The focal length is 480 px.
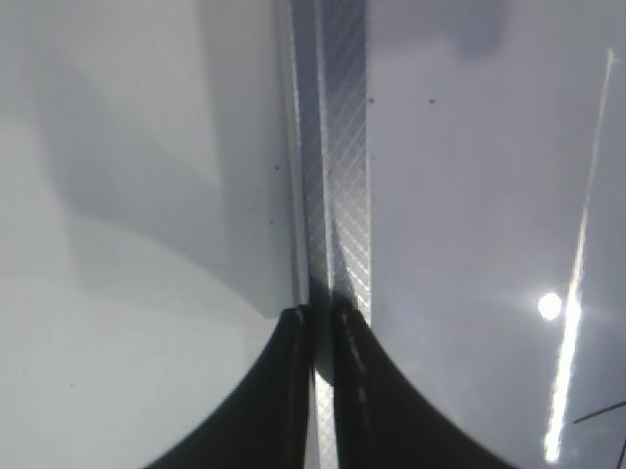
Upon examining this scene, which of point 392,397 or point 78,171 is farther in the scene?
point 78,171

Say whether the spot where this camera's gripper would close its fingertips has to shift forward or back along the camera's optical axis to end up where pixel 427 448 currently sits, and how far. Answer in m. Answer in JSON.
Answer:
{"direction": "back", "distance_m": 0.054}

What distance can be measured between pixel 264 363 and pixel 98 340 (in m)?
0.099

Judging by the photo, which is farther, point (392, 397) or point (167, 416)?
point (167, 416)

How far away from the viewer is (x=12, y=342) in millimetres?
156

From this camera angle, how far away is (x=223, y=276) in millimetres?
164

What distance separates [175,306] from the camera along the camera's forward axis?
164 millimetres

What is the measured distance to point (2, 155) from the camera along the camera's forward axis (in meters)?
0.135

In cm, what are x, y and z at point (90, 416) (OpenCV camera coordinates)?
(-7.9, 7.1, 17.3)

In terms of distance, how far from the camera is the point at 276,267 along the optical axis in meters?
0.167

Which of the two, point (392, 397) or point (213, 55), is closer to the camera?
point (392, 397)

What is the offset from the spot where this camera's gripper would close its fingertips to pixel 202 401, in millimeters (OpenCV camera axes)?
(-44, 33, 62)

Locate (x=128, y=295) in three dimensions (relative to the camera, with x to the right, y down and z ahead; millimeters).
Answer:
(-61, 25, 159)

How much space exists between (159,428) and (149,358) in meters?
0.032

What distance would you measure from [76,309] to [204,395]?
0.186 ft

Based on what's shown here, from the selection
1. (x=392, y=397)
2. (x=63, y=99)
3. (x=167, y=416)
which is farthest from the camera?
(x=167, y=416)

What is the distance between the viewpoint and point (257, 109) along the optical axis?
0.145m

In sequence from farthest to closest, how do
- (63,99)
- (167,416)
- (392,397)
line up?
(167,416)
(63,99)
(392,397)

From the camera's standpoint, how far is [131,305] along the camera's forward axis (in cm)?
16.1

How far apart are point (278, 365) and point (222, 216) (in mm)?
77

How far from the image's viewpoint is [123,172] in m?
0.144

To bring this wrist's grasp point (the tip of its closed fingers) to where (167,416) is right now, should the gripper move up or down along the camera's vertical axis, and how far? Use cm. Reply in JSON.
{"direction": "down", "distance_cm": 3.9}

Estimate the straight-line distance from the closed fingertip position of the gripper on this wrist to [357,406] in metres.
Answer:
0.041

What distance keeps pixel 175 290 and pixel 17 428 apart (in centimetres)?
7.5

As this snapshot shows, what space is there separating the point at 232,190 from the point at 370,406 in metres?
0.093

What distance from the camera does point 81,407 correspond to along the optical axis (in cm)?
17.1

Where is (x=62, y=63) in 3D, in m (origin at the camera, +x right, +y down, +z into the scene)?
(-0.067, -0.042, 0.130)
